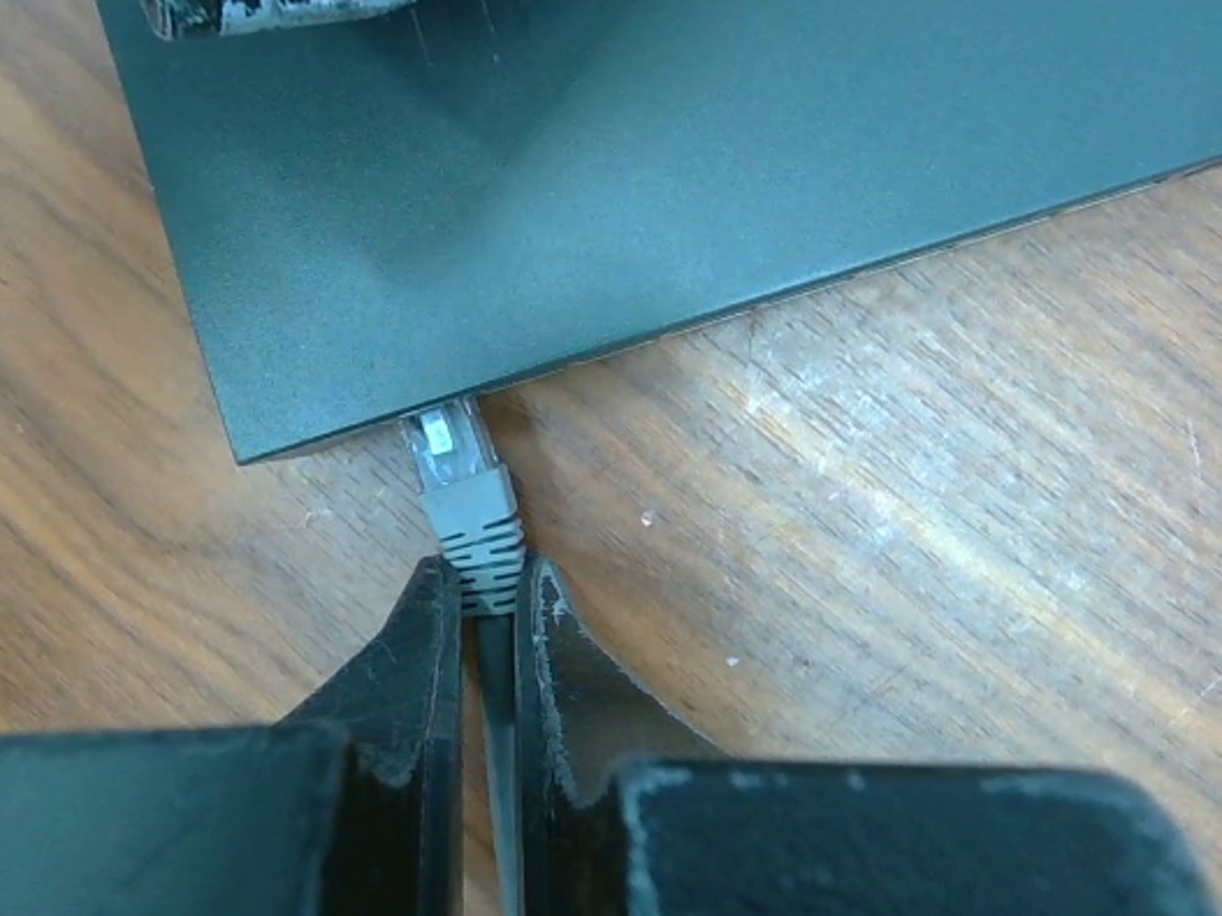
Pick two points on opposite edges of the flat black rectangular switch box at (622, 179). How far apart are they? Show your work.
Physical span ≈ 13.4 cm
Endpoints: (149, 179), (1158, 179)
Apparent span = 1158 - 149 = 1009 px
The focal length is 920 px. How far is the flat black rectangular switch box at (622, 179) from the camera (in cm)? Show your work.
Distance = focal length × physical span / apparent span = 920 × 13.4 / 1009 = 12.2 cm
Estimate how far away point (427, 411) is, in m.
0.141
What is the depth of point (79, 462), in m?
0.163
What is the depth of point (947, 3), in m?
0.114
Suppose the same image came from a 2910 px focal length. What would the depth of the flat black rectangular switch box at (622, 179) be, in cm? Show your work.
Distance = focal length × physical span / apparent span = 2910 × 13.4 / 1009 = 38.6 cm
